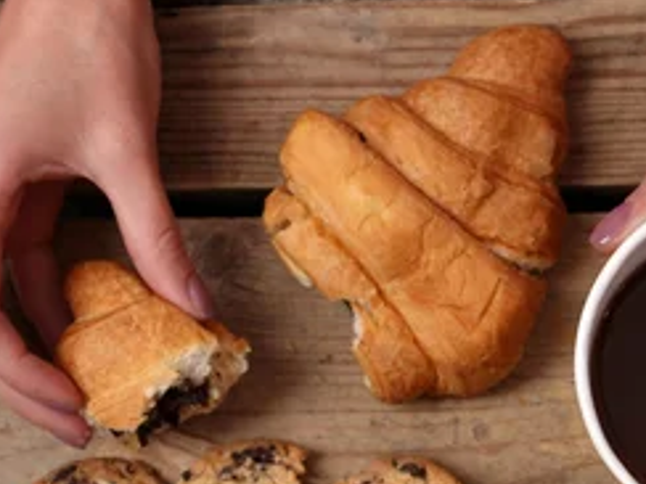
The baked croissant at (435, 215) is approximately 0.087 m in width.
